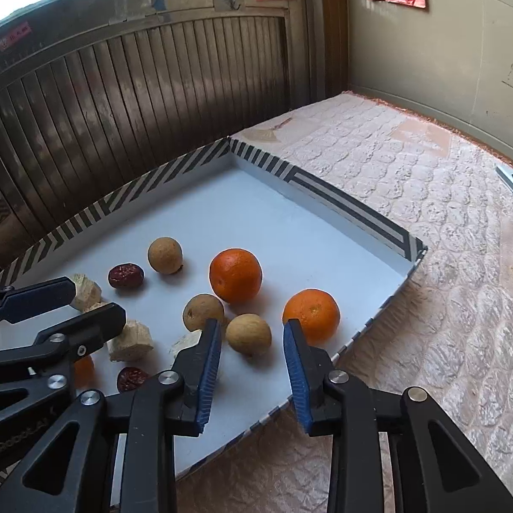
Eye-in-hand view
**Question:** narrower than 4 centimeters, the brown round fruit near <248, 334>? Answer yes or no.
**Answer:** yes

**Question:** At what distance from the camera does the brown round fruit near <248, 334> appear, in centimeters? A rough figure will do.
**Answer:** 13 centimeters

